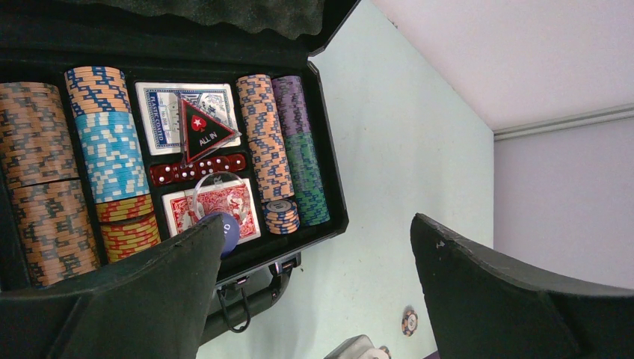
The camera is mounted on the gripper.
The distance from the camera to the point at x=191, y=104 comes out to 30.1 cm.
With the point at x=439, y=233 set to zero depth, the point at x=580, y=104 sits at 67.0 cm.
The z-distance from the camera to the point at x=78, y=152 is 24.3 cm.
The distance from the camera to the point at x=517, y=295 comes out to 6.8 cm.
The picture puts the point at x=478, y=261 at a depth of 8.7 cm.
The distance between the lens and the point at x=133, y=138 is 25.8 cm.
